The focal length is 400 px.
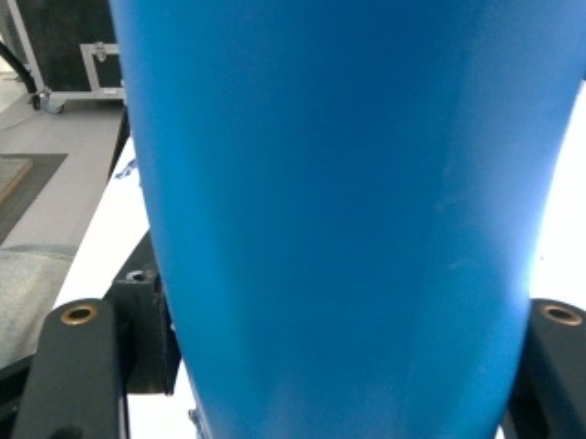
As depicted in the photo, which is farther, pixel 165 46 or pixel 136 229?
pixel 136 229

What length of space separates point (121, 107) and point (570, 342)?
88.58 inches

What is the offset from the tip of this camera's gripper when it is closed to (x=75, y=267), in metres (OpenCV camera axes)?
(-0.132, 0.024, 0.121)

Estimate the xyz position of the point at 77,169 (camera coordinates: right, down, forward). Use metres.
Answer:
(-0.874, -0.205, 1.537)

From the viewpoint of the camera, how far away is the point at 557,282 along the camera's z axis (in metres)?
0.246

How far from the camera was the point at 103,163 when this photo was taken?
1578mm

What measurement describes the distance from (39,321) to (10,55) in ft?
7.013

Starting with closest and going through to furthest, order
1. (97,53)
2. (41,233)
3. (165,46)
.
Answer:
(165,46)
(41,233)
(97,53)

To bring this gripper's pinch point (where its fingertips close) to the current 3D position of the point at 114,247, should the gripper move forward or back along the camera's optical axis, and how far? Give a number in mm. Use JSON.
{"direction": "forward", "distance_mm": 137}

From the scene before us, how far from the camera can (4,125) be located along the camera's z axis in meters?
1.817

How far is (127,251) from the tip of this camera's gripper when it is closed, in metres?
0.171

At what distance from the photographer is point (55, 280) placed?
37.1cm

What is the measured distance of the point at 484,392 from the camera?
0.063 meters

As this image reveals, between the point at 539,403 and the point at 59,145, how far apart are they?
77.67 inches

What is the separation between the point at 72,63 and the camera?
1700mm

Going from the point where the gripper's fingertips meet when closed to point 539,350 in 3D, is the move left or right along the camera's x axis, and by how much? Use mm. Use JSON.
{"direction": "right", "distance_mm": 43}

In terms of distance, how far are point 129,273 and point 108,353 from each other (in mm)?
23

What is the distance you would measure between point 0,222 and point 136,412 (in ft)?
4.719

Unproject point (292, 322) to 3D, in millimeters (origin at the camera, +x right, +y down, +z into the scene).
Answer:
(0, 13, 50)

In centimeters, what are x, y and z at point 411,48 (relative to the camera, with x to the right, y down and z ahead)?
(1.0, -1.5, 3.6)

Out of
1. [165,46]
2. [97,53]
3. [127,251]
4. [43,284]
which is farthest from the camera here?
[97,53]

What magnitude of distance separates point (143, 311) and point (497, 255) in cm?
6.3

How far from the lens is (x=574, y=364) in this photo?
66 millimetres

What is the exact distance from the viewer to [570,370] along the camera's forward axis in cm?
6.5

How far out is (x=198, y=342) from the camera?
59mm

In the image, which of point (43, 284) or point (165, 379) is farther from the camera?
point (43, 284)

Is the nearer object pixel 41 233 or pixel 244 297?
pixel 244 297
